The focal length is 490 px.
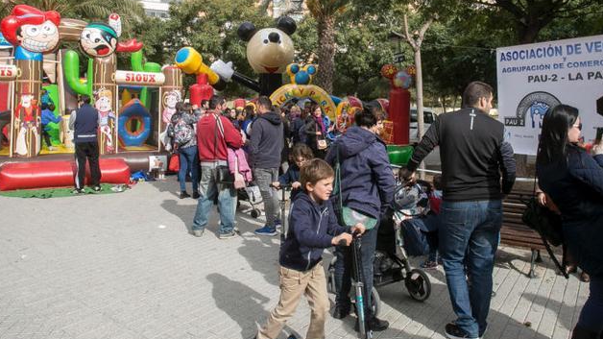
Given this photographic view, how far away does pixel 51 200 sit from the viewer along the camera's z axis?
29.7ft

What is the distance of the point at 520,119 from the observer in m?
6.42

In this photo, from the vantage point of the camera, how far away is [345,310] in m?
4.02

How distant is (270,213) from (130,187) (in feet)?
16.1

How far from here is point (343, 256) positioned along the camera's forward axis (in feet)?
12.9

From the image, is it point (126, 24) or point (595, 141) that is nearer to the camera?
point (595, 141)

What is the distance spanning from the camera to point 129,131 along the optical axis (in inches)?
551

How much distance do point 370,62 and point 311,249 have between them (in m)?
29.8

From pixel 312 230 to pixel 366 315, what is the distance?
0.63 m

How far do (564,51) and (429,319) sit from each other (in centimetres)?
382

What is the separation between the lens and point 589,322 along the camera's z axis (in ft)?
9.19

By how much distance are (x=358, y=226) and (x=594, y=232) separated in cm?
134

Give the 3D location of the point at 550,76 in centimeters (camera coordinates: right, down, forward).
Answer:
(309, -115, 596)

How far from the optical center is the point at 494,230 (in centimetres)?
342

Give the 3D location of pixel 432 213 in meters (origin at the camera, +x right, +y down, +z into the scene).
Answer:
(1.22, 0.41, 4.52)

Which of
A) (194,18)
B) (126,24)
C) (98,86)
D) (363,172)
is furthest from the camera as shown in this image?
(194,18)

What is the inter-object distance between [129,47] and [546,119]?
12.6m

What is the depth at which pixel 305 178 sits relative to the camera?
3.15 m

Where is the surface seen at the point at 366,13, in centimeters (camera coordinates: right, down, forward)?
(173, -413, 1296)

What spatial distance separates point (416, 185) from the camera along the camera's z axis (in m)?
4.63

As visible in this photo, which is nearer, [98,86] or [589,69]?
[589,69]

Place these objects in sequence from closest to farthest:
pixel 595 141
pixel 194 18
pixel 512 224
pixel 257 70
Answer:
pixel 595 141 → pixel 512 224 → pixel 257 70 → pixel 194 18

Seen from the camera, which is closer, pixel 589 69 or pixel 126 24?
pixel 589 69
